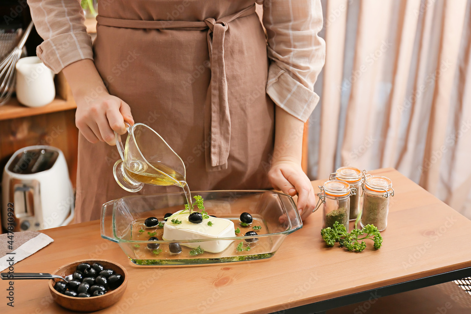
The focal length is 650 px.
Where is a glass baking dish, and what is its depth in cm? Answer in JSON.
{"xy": [216, 205], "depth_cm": 117.1}
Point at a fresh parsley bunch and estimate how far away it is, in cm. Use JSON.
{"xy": [351, 237], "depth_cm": 108.7}
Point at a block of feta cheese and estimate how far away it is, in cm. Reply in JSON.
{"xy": [200, 232], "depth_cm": 105.7}
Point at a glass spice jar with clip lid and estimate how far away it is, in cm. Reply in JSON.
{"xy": [376, 201], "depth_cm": 111.5}
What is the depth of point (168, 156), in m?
1.110
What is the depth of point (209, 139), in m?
1.177
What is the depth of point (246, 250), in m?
1.049
